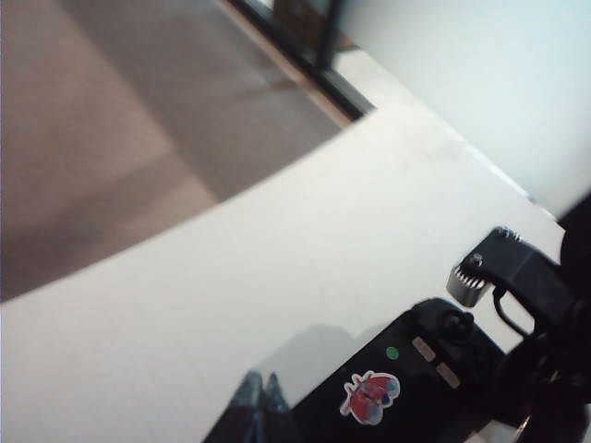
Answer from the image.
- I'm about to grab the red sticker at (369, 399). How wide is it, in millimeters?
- Probably around 34 mm.
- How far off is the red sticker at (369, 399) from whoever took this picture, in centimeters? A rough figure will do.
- The camera is 30 cm from the red sticker at (369, 399).
